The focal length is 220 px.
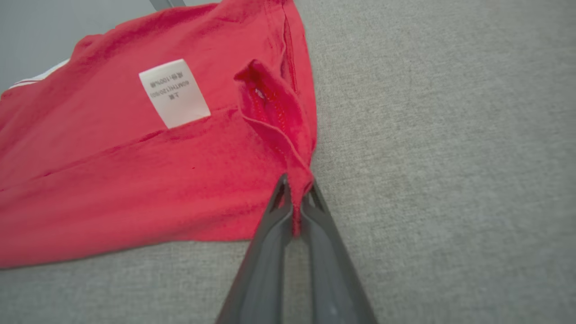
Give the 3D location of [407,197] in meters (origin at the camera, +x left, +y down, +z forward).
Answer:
(-0.051, 0.015, 0.095)

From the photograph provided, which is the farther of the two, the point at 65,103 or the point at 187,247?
the point at 65,103

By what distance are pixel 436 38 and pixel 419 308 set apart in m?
0.160

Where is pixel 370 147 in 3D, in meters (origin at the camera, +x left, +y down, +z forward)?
(-0.041, -0.007, 0.110)

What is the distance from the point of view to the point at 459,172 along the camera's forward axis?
9.5cm

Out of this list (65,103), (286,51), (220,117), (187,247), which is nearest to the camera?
(187,247)

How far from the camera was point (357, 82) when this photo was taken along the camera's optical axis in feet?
0.445

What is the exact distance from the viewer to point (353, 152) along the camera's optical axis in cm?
11.0

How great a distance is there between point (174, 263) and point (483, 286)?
0.409ft

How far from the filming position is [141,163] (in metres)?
0.129

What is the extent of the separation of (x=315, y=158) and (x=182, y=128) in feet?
0.280

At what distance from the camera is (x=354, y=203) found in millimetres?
98

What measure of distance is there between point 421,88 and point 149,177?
16.1 cm

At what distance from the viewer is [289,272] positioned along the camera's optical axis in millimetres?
91

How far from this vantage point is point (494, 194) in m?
0.088

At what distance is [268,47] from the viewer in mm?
168

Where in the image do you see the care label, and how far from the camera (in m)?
[174, 92], 0.121 m

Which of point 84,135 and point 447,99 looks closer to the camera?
point 447,99
